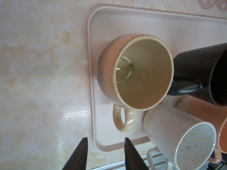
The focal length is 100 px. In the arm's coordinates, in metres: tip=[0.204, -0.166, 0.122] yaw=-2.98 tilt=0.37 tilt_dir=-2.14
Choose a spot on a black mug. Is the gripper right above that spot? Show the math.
Black mug: pixel (211, 71)
Where the gripper would land: (91, 103)
Error right in the image ≈ 0.148 m
Error up in the image ≈ 0.060 m
Image right, in the arm's axes = (cos(yaw), sin(yaw)) = (cos(-2.98), sin(-2.98)) = (-0.987, -0.161)
Image up, in the arm's axes = (-sin(yaw), cos(yaw)) = (0.161, -0.987)
Move = error right × image right + error up × image up = 0.148 × (-0.987, -0.161) + 0.060 × (0.161, -0.987) = (-0.136, -0.083) m
Goal = tip + move = (0.204, -0.166) + (-0.136, -0.083) = (0.068, -0.249) m
Distance to move = √((-0.136)² + (-0.083)²) = 0.159 m
Lined up (within 0.02 m)? 0.159 ≥ 0.02, so no
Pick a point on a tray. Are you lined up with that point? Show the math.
Tray: pixel (108, 18)
Where the gripper would land: (91, 103)
Error right in the image ≈ 0.037 m
Error up in the image ≈ 0.147 m
Image right, in the arm's axes = (cos(yaw), sin(yaw)) = (cos(-2.98), sin(-2.98)) = (-0.987, -0.161)
Image up, in the arm's axes = (-sin(yaw), cos(yaw)) = (0.161, -0.987)
Move = error right × image right + error up × image up = 0.037 × (-0.987, -0.161) + 0.147 × (0.161, -0.987) = (-0.013, -0.151) m
Goal = tip + move = (0.204, -0.166) + (-0.013, -0.151) = (0.191, -0.317) m
Distance to move = √((-0.013)² + (-0.151)²) = 0.152 m
Lined up (within 0.02 m)? 0.152 ≥ 0.02, so no
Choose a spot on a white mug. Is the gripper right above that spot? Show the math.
White mug: pixel (180, 137)
Where the gripper would land: (91, 103)
Error right in the image ≈ 0.125 m
Error up in the image ≈ -0.033 m
Image right, in the arm's axes = (cos(yaw), sin(yaw)) = (cos(-2.98), sin(-2.98)) = (-0.987, -0.161)
Image up, in the arm's axes = (-sin(yaw), cos(yaw)) = (0.161, -0.987)
Move = error right × image right + error up × image up = 0.125 × (-0.987, -0.161) + (-0.033) × (0.161, -0.987) = (-0.129, 0.012) m
Goal = tip + move = (0.204, -0.166) + (-0.129, 0.012) = (0.075, -0.154) m
Distance to move = √((-0.129)² + 0.012²) = 0.130 m
Lined up (within 0.02 m)? 0.130 ≥ 0.02, so no
